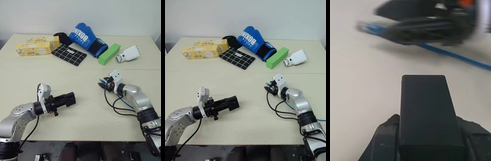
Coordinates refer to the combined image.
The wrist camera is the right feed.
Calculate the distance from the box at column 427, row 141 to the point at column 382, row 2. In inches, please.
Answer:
about 13.0in
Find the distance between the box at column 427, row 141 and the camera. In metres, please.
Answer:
about 0.069m
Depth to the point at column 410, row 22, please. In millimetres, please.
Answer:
about 259mm
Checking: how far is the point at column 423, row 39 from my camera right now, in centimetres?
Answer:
about 26.1cm
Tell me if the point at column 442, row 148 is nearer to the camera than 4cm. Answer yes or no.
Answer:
no
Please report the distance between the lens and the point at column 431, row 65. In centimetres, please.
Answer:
about 28.8cm
